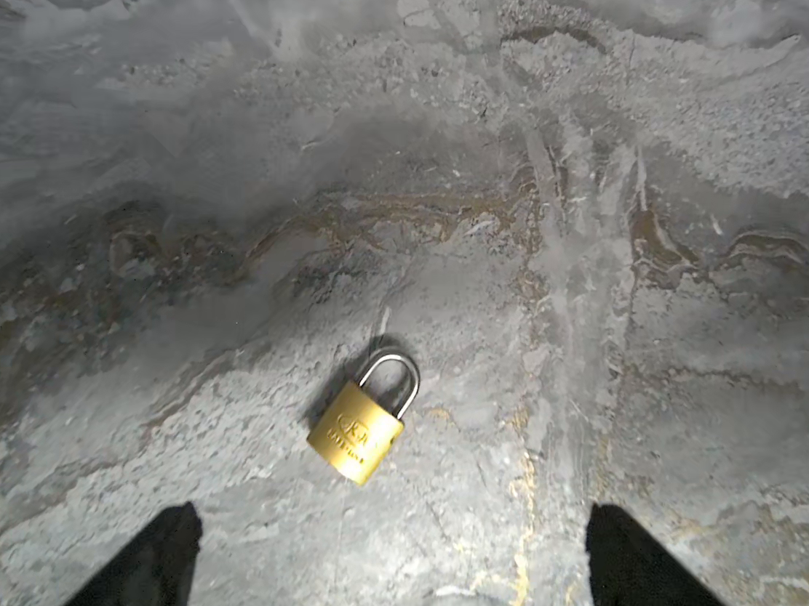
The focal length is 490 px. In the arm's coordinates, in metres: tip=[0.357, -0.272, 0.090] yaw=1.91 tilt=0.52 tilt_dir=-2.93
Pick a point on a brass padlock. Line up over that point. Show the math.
Brass padlock: at (358, 430)
Spot straight below the gripper: (377, 439)
Offset right in the image ~ -0.006 m
Offset up in the image ~ 0.003 m
Image right, in the arm's axes = (cos(yaw), sin(yaw)) = (cos(1.91), sin(1.91)) = (-0.333, 0.943)
Image up, in the arm's axes = (-sin(yaw), cos(yaw)) = (-0.943, -0.333)
Move = offset right * image right + offset up * image up = -0.006 * (-0.333, 0.943) + 0.003 * (-0.943, -0.333) = (-0.001, -0.007) m
Goal = tip + move = (0.357, -0.272) + (-0.001, -0.007) = (0.356, -0.279) m
Length of the move = sqrt((-0.001)**2 + (-0.007)**2) = 0.007 m
Lined up before moving (within 0.02 m)? 0.007 < 0.02, so yes
